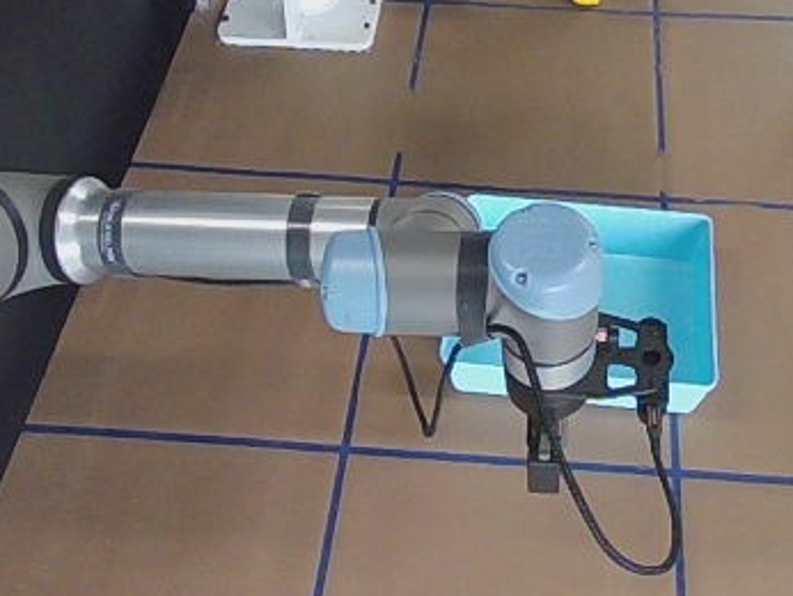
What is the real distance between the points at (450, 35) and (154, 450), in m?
0.791
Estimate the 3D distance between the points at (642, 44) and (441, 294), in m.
0.951
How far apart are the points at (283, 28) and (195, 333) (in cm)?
55.7
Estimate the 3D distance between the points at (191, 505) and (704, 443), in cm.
61.2
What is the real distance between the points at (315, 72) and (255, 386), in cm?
54.9
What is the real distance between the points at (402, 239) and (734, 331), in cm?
66.6
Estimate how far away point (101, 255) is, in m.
0.722
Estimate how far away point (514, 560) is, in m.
0.951
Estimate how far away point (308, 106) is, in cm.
134.4
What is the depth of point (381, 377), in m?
1.074
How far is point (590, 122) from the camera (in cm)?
132.1
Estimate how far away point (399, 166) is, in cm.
126.7
